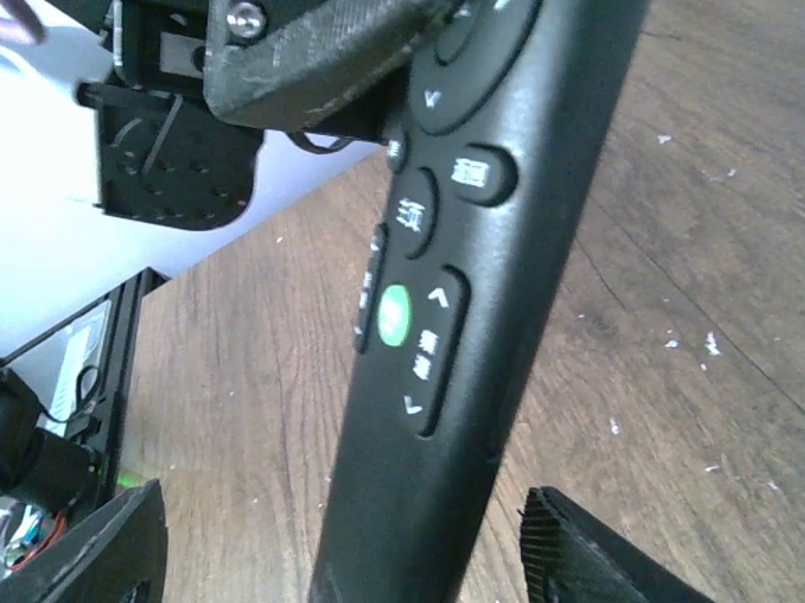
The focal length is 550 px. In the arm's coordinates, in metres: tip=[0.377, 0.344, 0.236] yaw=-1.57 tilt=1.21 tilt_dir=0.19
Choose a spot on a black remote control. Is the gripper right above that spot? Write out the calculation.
Black remote control: pixel (516, 87)
Going straight down, the gripper lands at: (365, 520)
Gap right in the picture ≈ 0.045 m
Gap up in the picture ≈ 0.022 m
Picture right, in the arm's axes = (cos(yaw), sin(yaw)) = (cos(-1.57), sin(-1.57)) = (0.001, -1.000)
Picture up, in the arm's axes = (-sin(yaw), cos(yaw)) = (1.000, 0.001)
Move = gap right × picture right + gap up × picture up = 0.045 × (0.001, -1.000) + 0.022 × (1.000, 0.001) = (0.022, -0.045) m
Goal = tip + move = (0.377, 0.344) + (0.022, -0.045) = (0.399, 0.299) m
Distance to move = √(0.022² + (-0.045)²) = 0.050 m
Lined up (within 0.02 m)? 0.050 ≥ 0.02, so no
